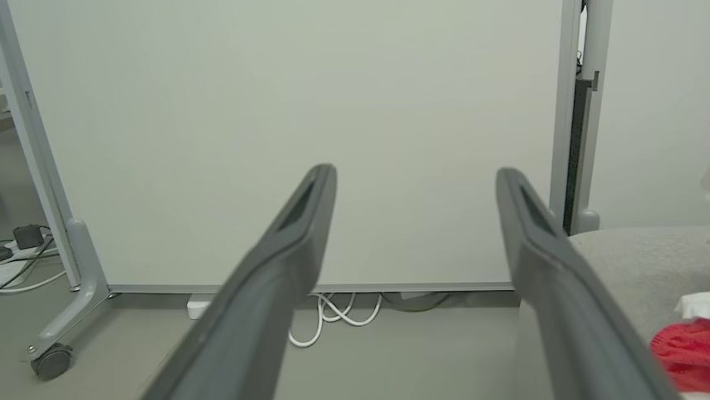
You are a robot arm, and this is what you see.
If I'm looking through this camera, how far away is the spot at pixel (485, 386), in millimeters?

704 millimeters

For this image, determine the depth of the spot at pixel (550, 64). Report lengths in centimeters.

61.4 centimeters

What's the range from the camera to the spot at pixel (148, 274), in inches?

37.8 inches

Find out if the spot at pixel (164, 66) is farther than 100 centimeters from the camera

nope

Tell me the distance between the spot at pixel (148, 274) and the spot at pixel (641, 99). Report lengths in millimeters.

1035 millimeters

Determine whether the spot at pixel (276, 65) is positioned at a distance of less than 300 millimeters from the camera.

nope

